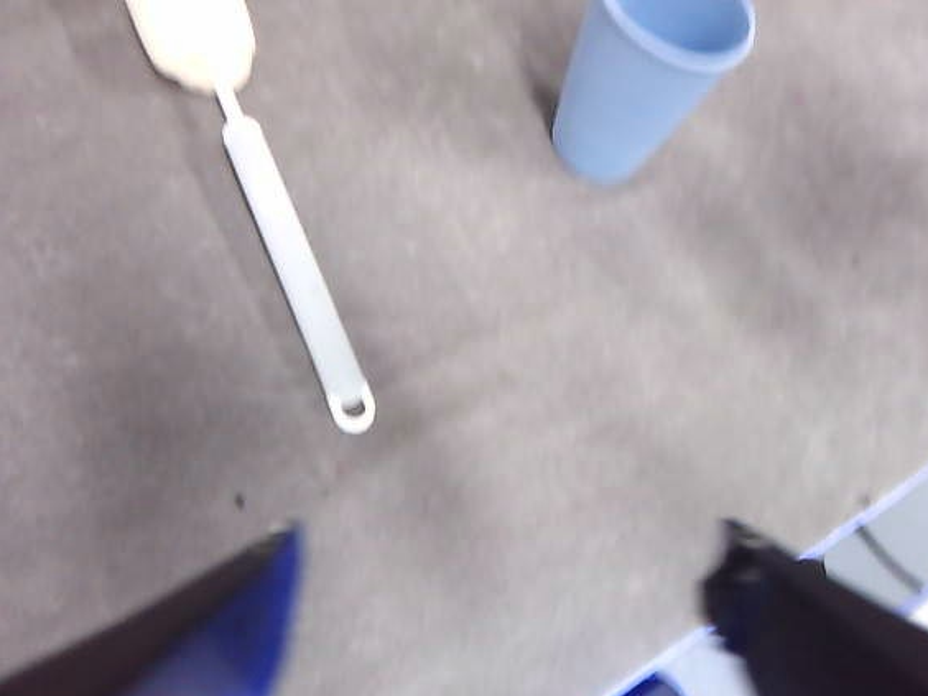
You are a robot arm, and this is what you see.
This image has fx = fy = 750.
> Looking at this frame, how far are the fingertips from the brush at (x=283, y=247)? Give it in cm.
Approx. 26.5 cm.
